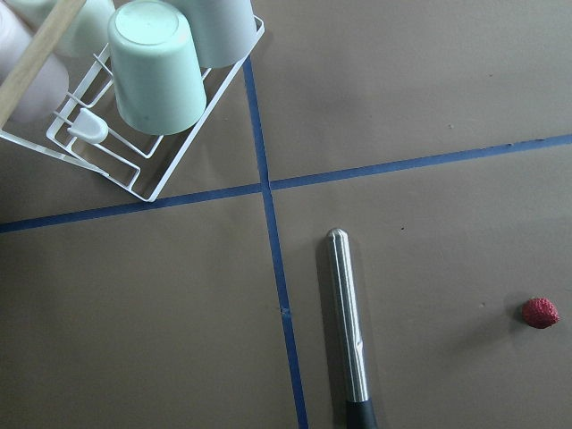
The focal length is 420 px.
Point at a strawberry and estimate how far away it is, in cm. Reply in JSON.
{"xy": [539, 312], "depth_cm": 40.7}
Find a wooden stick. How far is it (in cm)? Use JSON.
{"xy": [30, 63], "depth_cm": 28.1}
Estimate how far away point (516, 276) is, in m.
0.434
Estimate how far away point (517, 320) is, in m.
0.431
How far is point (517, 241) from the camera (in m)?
0.436
